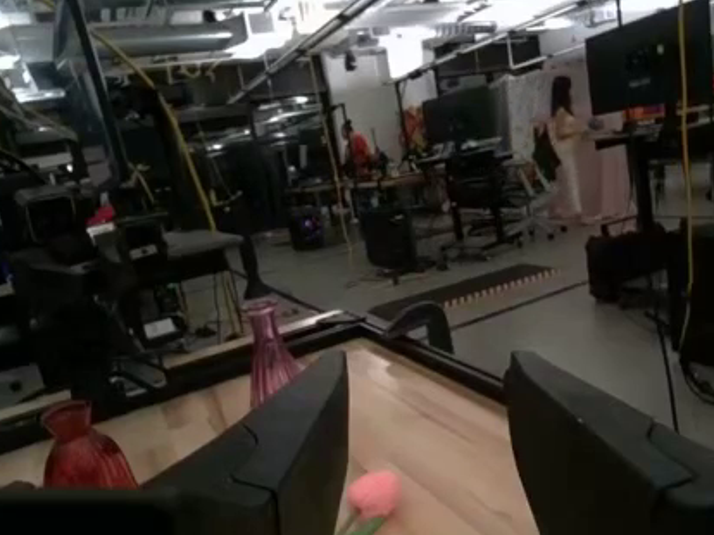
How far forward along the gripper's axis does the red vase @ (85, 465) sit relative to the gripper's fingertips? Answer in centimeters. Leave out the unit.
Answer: 25.3
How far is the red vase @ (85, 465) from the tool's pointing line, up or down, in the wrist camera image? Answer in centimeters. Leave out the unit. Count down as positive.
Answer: 22.8
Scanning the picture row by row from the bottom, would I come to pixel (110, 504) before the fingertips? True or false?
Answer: True
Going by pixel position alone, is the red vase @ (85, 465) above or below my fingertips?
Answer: Below
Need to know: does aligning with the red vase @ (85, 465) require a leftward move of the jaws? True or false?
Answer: True
